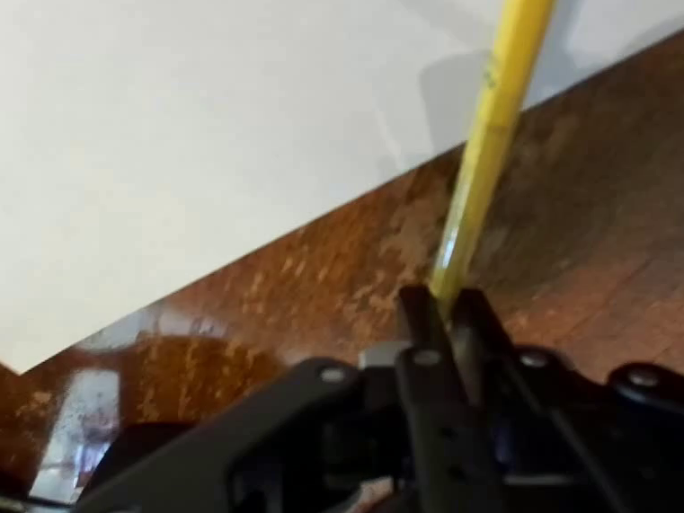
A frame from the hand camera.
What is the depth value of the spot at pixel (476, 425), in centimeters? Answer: 10.0 centimeters.
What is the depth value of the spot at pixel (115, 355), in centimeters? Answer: 23.6 centimeters.
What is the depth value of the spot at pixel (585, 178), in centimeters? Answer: 14.7 centimeters.
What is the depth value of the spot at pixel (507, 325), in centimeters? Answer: 19.9 centimeters.
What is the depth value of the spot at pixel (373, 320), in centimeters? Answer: 20.3 centimeters.
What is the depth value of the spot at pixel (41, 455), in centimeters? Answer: 33.2 centimeters.
